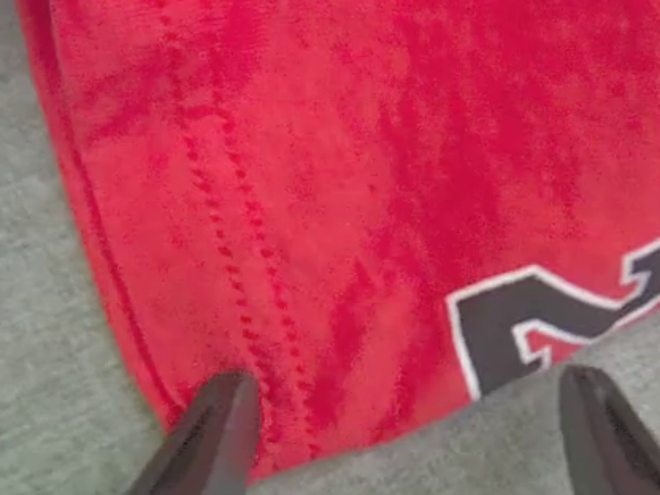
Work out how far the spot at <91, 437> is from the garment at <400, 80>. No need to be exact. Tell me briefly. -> About 7cm.
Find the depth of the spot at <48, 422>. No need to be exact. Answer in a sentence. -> It's about 11cm away.
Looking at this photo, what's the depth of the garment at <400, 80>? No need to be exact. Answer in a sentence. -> I'd estimate 12cm.
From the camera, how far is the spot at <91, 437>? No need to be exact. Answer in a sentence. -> It's roughly 11cm from the lens.
